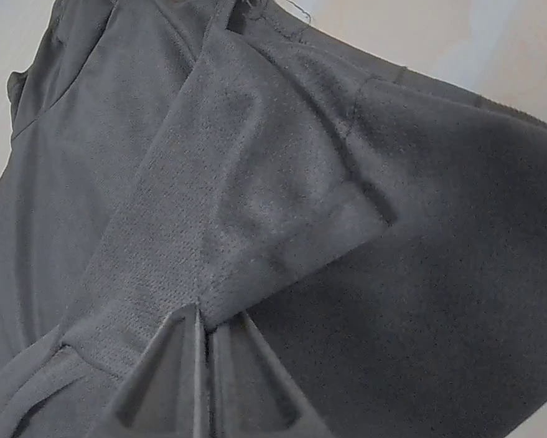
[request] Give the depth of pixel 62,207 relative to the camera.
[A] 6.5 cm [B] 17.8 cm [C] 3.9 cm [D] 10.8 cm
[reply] B
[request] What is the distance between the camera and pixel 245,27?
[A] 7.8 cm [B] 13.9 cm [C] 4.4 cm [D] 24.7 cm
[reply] B
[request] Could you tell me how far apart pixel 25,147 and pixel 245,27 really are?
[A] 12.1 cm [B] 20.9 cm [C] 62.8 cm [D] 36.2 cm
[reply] B
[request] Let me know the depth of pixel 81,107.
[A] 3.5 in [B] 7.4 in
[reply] B
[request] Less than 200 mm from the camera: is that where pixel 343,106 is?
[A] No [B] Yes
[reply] B
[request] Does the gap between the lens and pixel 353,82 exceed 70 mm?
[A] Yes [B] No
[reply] A
